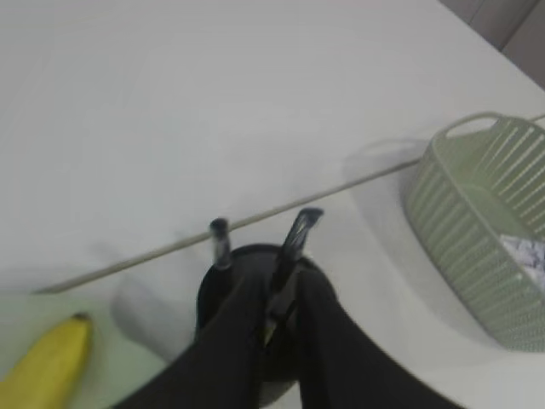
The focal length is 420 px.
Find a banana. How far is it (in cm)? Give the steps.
Location: (43, 381)
Edges: (30, 349), (74, 388)
Apparent size = √((74 − 30)² + (388 − 349)²) = 59 px
Physical size ≈ 3.5 cm
Depth = focal length × physical size / apparent size = 420 × 3.5 / 59 = 24.9 cm
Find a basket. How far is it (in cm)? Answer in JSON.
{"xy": [478, 191], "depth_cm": 47.2}
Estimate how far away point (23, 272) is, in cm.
31.9
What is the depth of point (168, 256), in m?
0.351
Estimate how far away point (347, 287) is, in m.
0.369
